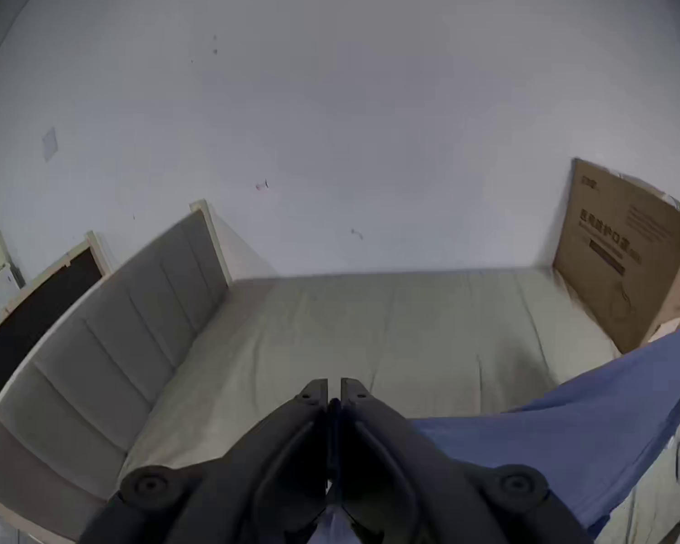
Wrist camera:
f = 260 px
From where the picture was taken, the spot at pixel (426, 402) is about 53.2 cm away.
From where the picture was taken, the spot at pixel (252, 169) is about 85.7 cm away.
From where the picture was taken, the spot at pixel (492, 114) is about 67.5 cm away.
From where the picture was taken, the spot at pixel (146, 442) is about 44.7 cm away.
